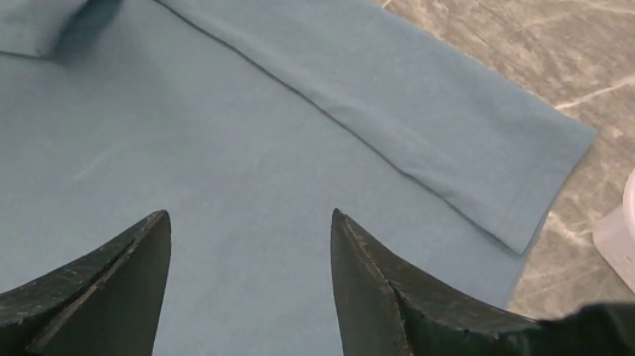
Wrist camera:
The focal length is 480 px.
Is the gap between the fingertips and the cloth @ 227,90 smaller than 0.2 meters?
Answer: no
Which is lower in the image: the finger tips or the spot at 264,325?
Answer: the spot at 264,325
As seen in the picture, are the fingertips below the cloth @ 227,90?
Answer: yes
